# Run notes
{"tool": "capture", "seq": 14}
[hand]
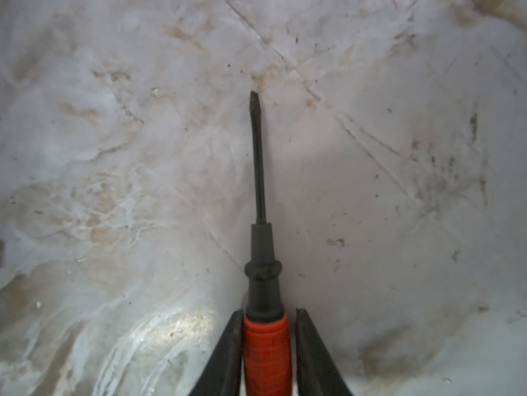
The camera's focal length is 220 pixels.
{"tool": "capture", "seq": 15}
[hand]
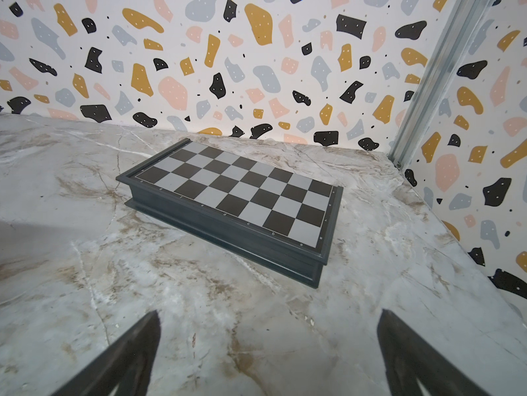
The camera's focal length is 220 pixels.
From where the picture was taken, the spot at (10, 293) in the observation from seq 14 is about 10.3 cm away.
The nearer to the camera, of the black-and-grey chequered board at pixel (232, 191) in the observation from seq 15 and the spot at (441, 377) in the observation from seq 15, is the spot at (441, 377) in the observation from seq 15.
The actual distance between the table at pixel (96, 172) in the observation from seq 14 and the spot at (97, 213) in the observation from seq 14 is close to 1.7 cm.
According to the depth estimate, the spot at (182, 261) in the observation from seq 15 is 23.0 cm from the camera.
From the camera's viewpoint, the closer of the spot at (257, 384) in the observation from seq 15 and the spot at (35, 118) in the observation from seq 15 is the spot at (257, 384) in the observation from seq 15.
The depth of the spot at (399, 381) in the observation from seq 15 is 8.1 cm.
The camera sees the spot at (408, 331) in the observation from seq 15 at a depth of 7.7 cm.
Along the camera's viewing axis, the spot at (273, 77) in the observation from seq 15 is 43.5 cm out.
